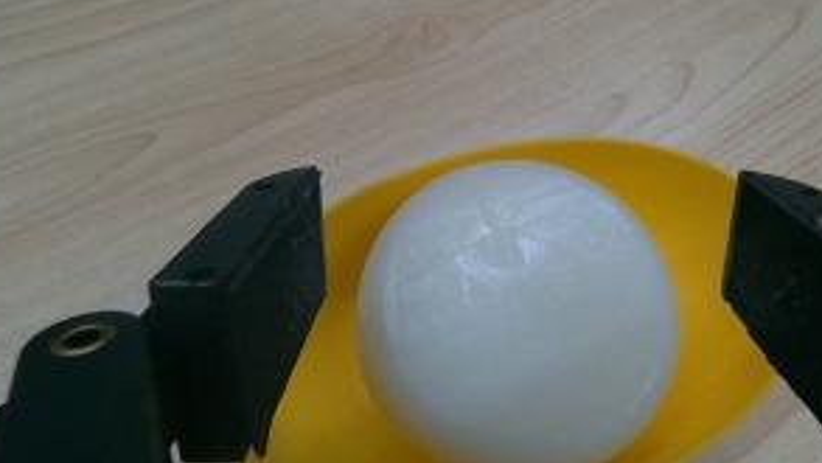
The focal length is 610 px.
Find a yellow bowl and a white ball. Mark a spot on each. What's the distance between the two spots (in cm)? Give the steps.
Yellow bowl: pixel (343, 461), depth ≈ 12.4 cm
White ball: pixel (517, 298), depth ≈ 11.4 cm
Offset across the image ≈ 5.0 cm
Depth offset = 12.4 - 11.4 = 1.0 cm
Straight-line distance = √(offset across the image² + depth offset²) = √(5.0² + 1.0²) = 5.1 cm
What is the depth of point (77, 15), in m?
0.225
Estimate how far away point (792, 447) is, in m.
0.166
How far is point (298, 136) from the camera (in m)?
0.205
